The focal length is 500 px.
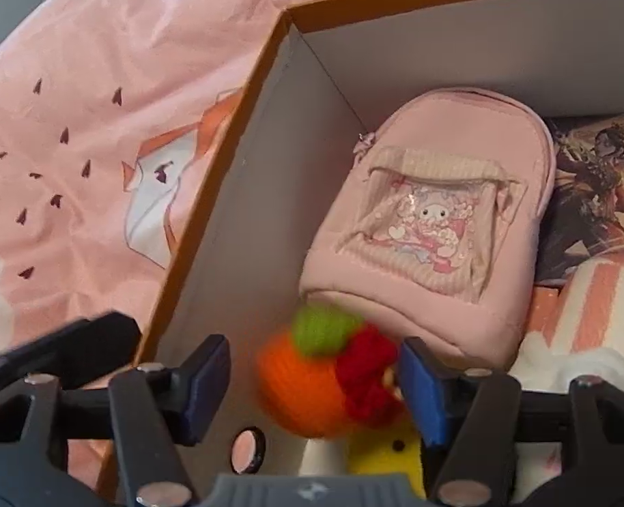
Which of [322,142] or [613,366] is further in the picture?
[322,142]

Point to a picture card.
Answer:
(598,190)

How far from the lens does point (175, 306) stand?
6.48 inches

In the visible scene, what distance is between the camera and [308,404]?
0.150 metres

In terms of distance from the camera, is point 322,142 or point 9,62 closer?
point 322,142

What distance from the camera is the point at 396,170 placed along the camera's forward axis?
0.674ft

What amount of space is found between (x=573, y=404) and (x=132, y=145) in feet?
1.181

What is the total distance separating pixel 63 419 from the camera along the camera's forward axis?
3.21 inches

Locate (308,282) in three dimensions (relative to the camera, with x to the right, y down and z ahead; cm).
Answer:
(-0.2, 1.1, 20.5)

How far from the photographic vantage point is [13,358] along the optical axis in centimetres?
12.5

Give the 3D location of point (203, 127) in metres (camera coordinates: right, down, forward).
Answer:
(-0.074, -0.085, 0.337)

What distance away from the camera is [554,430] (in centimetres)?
8.2

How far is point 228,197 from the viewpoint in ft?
0.609

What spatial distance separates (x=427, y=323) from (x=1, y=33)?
52.79 inches

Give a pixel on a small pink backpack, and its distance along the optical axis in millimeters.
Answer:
[427,224], 195 millimeters

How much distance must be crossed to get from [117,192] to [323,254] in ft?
0.726

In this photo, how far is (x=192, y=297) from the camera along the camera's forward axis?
0.172m

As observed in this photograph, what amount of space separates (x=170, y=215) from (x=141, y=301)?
58 mm
